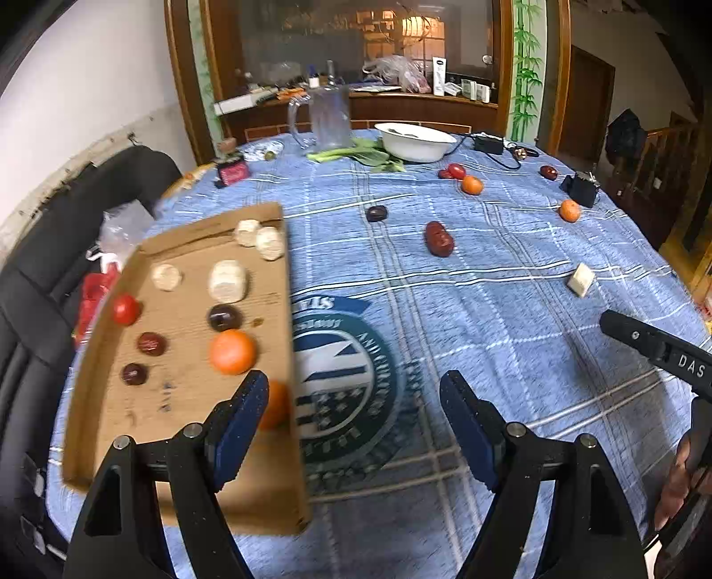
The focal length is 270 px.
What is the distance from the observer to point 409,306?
225mm

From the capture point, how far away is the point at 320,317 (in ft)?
0.735

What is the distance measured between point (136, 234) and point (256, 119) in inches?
29.66

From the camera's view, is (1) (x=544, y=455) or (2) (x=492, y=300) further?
(2) (x=492, y=300)

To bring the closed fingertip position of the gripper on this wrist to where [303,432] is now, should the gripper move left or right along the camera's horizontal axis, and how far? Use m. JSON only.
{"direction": "left", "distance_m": 0.033}

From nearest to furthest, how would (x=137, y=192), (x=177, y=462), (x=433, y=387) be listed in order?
(x=177, y=462) → (x=433, y=387) → (x=137, y=192)

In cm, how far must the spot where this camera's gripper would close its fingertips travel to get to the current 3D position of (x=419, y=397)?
6.7

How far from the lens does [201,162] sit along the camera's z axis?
1.212 m

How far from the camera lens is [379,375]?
0.608ft

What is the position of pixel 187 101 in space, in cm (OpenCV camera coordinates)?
(-86.2, -101.8, 92.7)

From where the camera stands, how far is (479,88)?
708 millimetres

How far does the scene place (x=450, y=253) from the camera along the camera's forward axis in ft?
0.892

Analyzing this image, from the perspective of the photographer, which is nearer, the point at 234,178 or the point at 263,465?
the point at 263,465

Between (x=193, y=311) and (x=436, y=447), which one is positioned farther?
(x=193, y=311)

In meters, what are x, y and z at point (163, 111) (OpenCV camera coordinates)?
(-1.100, -1.086, 0.999)

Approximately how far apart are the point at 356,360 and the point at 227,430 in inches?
5.08

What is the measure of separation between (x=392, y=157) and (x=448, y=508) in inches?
20.07

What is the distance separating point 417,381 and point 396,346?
0.032 metres

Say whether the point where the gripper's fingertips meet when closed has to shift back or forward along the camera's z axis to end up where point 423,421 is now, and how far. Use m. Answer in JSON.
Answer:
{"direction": "forward", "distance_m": 0.029}

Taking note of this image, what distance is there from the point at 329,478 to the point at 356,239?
0.758ft

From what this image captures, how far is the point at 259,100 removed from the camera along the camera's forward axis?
87.1 cm

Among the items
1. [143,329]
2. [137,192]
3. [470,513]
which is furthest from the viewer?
[137,192]

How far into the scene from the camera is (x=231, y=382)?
180 millimetres

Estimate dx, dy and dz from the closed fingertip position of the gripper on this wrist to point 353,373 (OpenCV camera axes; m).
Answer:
(-0.001, 0.016, 0.058)

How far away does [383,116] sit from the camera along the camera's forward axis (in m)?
0.851

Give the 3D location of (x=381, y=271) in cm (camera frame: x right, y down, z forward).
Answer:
(2.5, -2.6, 25.5)

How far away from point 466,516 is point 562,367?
0.139m
